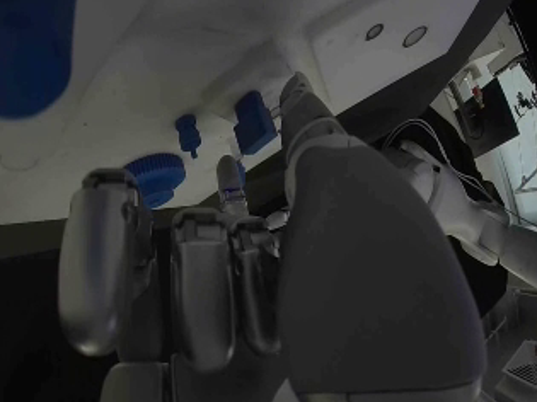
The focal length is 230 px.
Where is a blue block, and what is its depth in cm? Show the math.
Pixel: (254, 126)
Endpoints: (235, 128), (270, 116)
Span in pixels = √((270 − 235)² + (128 − 116)²) = 37 px
Actual span ≈ 2.2 cm
Distance = focal length × actual span / span in pixels = 230 × 2.2 / 37 = 13.7 cm
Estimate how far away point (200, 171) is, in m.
0.231
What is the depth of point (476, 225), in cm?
40.1
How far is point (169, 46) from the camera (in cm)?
8.4
